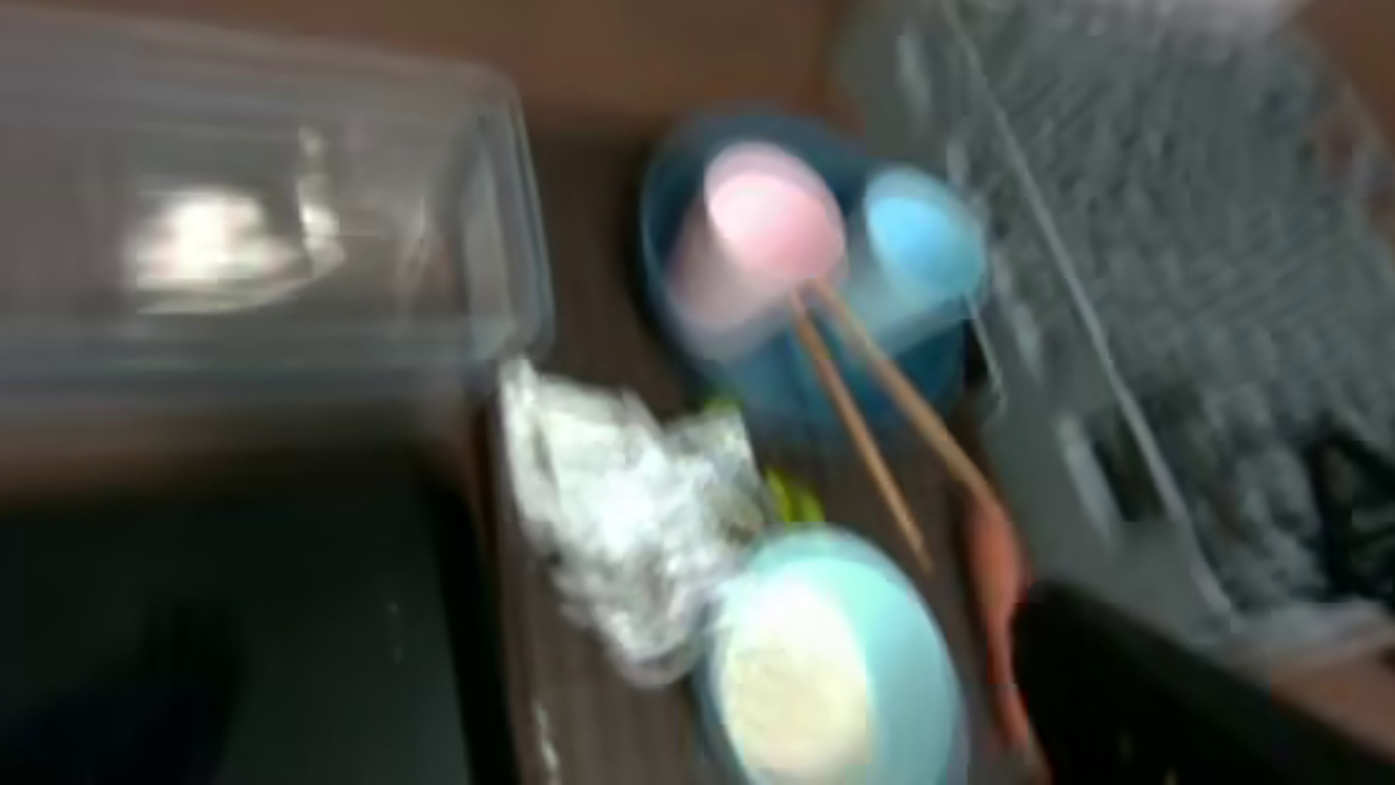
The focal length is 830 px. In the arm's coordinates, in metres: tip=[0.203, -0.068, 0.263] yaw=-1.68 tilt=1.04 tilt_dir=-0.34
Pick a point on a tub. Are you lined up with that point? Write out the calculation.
Tub: pixel (145, 206)
Where the gripper would land if lowered vertically: (363, 760)
Gap right in the image ≈ -0.137 m
Gap up in the image ≈ 0.222 m
Image right, in the arm's axes = (cos(yaw), sin(yaw)) = (cos(-1.68), sin(-1.68)) = (-0.109, -0.994)
Image up, in the arm's axes = (-sin(yaw), cos(yaw)) = (0.994, -0.109)
Move = gap right × image right + gap up × image up = -0.137 × (-0.109, -0.994) + 0.222 × (0.994, -0.109) = (0.236, 0.112) m
New position = tip + move = (0.203, -0.068) + (0.236, 0.112) = (0.439, 0.044) m
Length of the move = √(0.236² + 0.112²) = 0.261 m
Lined up (within 0.02 m)? 0.261 ≥ 0.02, so no
